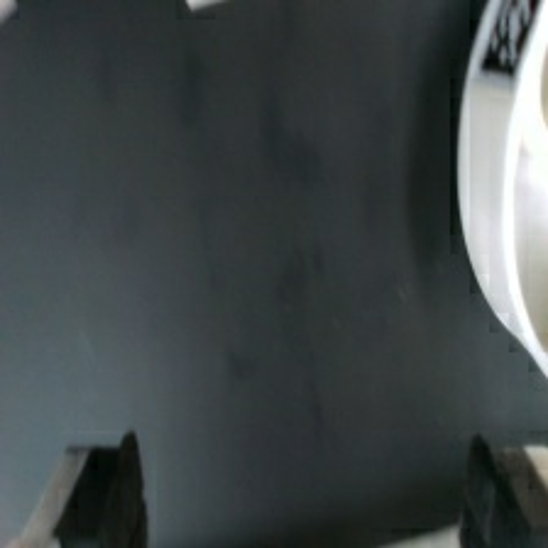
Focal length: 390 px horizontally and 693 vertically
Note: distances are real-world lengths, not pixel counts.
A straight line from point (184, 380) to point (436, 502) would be 0.117m long.
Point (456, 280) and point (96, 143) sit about 0.142m from each other.
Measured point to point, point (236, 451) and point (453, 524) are 0.102m apart.
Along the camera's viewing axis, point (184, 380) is 0.162m out.
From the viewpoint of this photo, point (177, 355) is 0.159m away.
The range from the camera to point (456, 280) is 0.157m.
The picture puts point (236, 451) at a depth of 0.168m.
